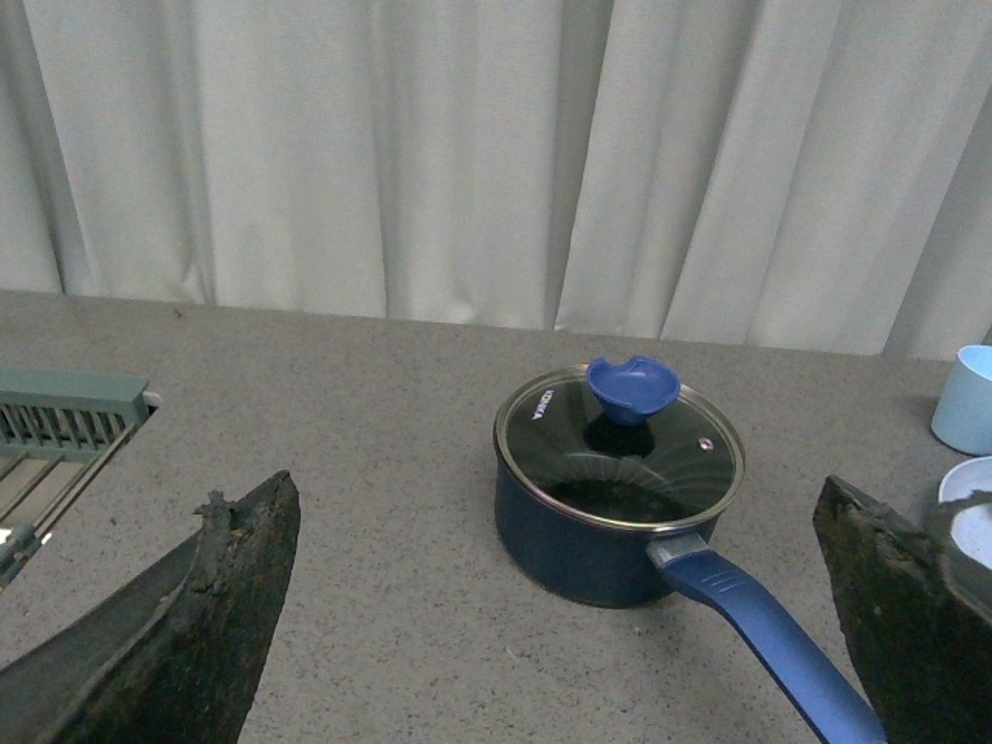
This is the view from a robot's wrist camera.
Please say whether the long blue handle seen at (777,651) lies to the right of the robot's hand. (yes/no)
Yes.
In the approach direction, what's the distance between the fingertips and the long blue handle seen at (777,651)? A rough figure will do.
10 centimetres.
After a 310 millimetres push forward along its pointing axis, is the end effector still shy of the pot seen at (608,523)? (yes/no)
No.
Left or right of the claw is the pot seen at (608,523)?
Right.
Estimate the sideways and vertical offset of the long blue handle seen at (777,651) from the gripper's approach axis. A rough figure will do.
Right by 12 centimetres; down by 18 centimetres.
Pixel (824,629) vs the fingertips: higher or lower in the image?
Lower.
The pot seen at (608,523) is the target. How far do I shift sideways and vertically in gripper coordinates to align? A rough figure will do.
Right by 6 centimetres; down by 18 centimetres.
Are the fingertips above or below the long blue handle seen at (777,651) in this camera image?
Above.
